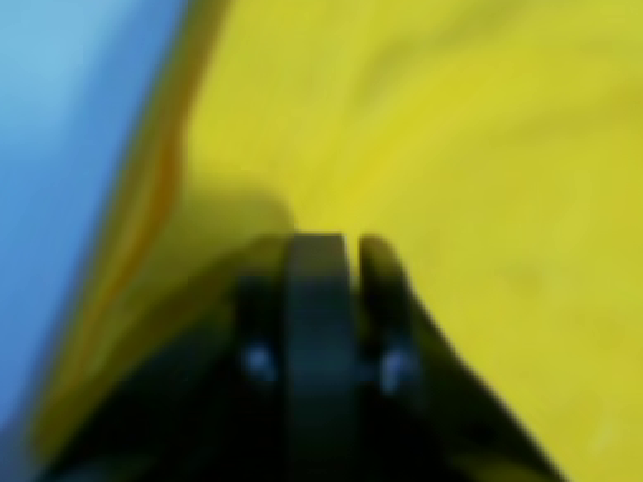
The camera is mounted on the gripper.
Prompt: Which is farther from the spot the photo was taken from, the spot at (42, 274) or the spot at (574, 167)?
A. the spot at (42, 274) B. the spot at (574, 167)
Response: B

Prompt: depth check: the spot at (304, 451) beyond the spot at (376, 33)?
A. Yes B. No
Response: B

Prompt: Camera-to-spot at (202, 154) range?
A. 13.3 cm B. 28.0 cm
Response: A

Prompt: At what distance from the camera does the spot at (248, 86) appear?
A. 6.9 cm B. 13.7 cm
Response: B

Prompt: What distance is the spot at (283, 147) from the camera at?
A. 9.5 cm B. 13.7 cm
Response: B

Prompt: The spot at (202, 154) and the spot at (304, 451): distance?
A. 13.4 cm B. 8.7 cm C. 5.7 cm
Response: C

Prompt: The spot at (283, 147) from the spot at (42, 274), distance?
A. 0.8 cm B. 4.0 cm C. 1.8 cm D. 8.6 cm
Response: B

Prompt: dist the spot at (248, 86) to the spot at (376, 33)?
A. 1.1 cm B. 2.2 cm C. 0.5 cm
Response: B

